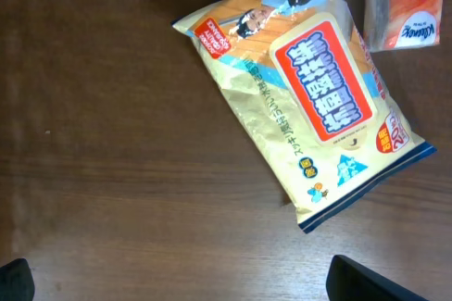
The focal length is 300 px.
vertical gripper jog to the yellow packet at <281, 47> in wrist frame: up: 5.4 cm
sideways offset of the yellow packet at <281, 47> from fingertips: right: 7.6 cm
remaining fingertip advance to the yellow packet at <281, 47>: 17.8 cm
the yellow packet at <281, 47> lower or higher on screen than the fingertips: higher
